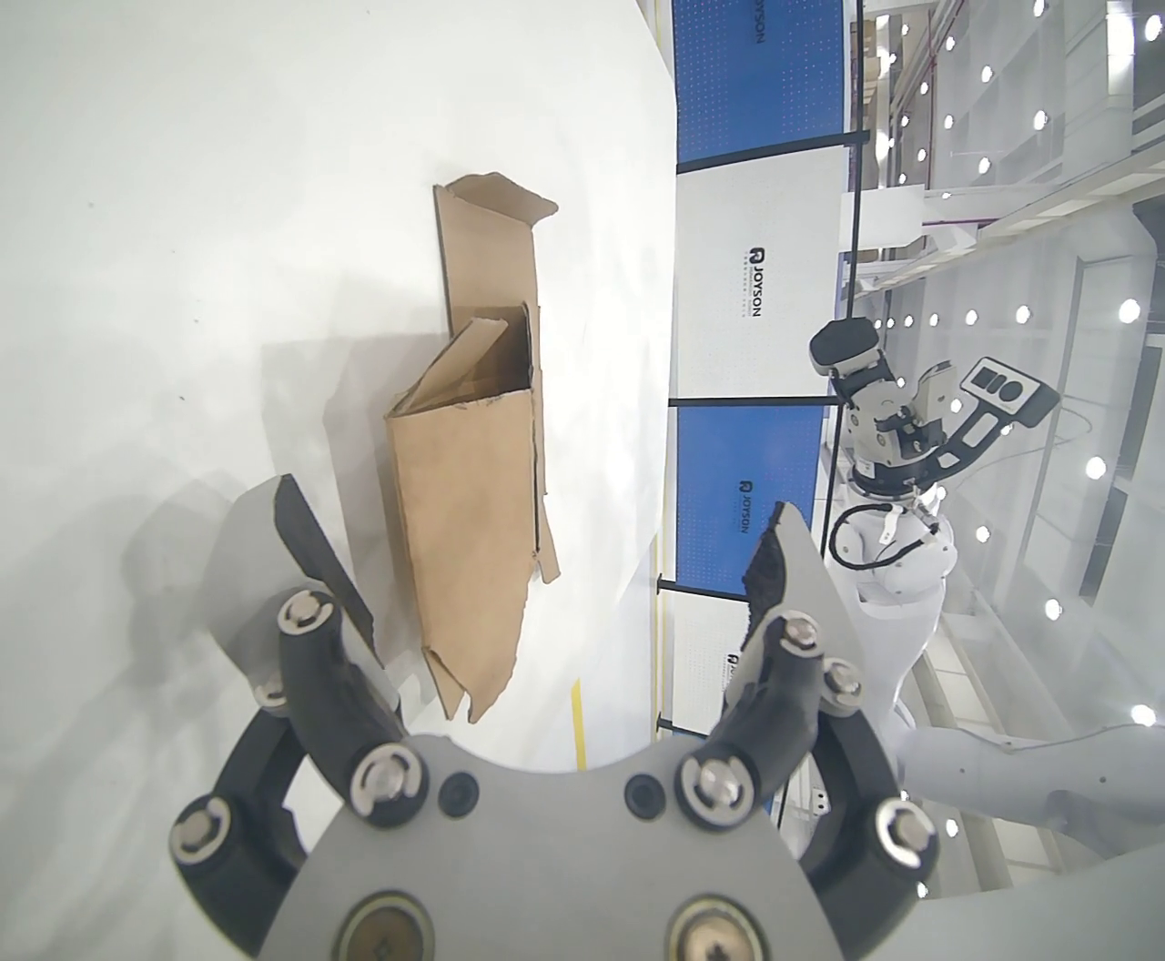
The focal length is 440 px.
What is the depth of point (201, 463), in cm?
10.7
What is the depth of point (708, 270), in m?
2.739
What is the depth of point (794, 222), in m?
2.427
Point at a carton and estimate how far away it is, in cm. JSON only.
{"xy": [467, 429], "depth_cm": 15.2}
